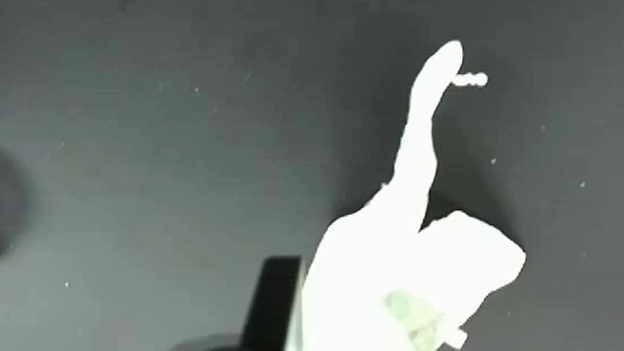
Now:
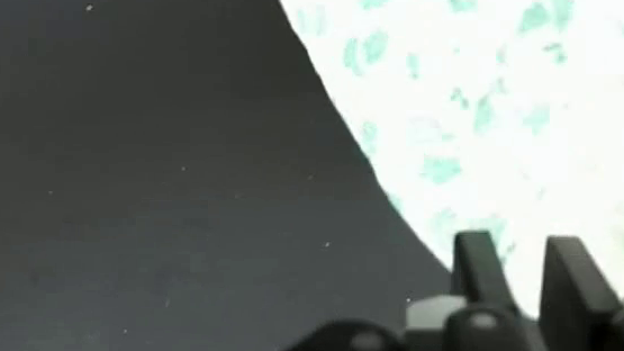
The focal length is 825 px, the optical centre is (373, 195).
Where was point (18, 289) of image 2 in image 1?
[104, 5]
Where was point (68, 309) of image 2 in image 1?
[146, 45]
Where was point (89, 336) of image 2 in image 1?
[159, 81]
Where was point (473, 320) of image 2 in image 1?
on the gripper
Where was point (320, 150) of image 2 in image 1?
out of view
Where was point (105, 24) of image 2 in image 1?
out of view
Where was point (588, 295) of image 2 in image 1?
on the gripper
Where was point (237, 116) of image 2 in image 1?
out of view
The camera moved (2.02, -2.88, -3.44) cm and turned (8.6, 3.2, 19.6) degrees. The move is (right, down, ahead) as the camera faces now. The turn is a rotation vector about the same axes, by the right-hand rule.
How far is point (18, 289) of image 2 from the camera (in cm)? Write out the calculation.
Same point in image 1: (104, 5)
Lens distortion: small
Without the rotation = (104, 5) rotated by (-8.6, -3.2, -19.6) degrees = (29, 236)
Shift in y = 236 - 289 = -53 px
Pixels from centre = 236 - 195 = 41 px
Depth = (focal length * move down - pixels from centre * move ahead) / shift = (825 * (-2.88) - 41 * (-3.44)) / (-53) = (-2376 - (-141.04)) / (-53) = -2234.96 / (-53) = 42.2 cm
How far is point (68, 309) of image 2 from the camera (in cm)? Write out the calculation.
Same point in image 1: (146, 45)
Lens distortion: small
Without the rotation = (146, 45) rotated by (-8.6, -3.2, -19.6) degrees = (82, 260)
Shift in y = 260 - 309 = -49 px
Pixels from centre = 260 - 195 = 65 px
Depth = (focal length * move down - pixels from centre * move ahead) / shift = (825 * (-2.88) - 65 * (-3.44)) / (-49) = (-2376 - (-223.6)) / (-49) = -2152.4 / (-49) = 43.9 cm
